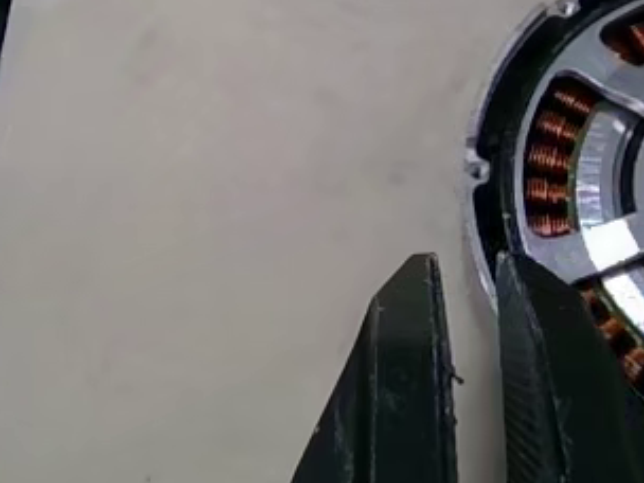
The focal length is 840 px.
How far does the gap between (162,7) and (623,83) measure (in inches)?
3.88

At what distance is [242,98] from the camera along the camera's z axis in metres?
0.165

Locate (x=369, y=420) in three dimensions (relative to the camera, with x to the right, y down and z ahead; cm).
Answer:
(0.4, 1.5, 7.3)

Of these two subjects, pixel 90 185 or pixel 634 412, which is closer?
pixel 634 412

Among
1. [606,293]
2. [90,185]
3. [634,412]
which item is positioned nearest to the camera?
[634,412]

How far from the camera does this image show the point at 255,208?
155 millimetres

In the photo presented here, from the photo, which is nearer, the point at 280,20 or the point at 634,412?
the point at 634,412

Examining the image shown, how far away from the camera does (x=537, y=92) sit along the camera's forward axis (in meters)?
0.128

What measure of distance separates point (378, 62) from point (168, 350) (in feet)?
0.224

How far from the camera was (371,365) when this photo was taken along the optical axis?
0.078 meters

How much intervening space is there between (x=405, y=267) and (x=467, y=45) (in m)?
0.086

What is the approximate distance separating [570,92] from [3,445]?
0.107 m

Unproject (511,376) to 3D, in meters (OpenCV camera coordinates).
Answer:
(0.020, 0.014, 0.088)

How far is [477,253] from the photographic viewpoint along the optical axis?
12.7cm

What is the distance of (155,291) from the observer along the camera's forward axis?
15.0 cm

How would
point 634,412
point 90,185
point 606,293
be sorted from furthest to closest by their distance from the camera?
point 90,185, point 606,293, point 634,412

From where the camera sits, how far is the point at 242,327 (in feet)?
0.480

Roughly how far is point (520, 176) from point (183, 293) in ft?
0.204

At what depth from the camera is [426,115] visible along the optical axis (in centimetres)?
16.0

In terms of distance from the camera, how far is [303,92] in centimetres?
16.4

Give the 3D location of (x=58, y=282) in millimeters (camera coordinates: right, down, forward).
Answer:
(-46, 7, 152)

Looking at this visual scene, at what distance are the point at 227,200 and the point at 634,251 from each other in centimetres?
7.4

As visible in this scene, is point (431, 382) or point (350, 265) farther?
point (350, 265)
